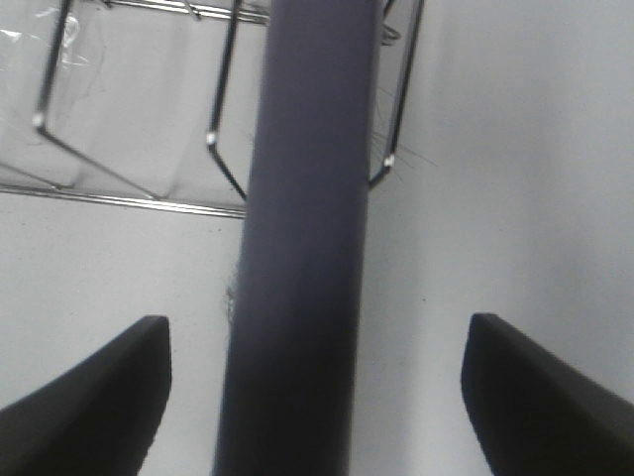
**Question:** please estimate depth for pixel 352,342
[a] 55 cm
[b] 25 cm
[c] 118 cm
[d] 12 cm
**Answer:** d

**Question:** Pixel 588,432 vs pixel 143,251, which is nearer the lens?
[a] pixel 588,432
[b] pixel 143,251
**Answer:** a

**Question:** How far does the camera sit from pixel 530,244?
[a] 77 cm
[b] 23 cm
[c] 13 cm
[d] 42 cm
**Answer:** b

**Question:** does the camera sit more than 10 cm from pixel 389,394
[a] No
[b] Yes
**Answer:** b

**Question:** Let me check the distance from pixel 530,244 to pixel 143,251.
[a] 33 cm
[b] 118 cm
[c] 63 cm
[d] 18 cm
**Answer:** d

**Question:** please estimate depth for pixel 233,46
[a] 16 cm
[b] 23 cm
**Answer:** b

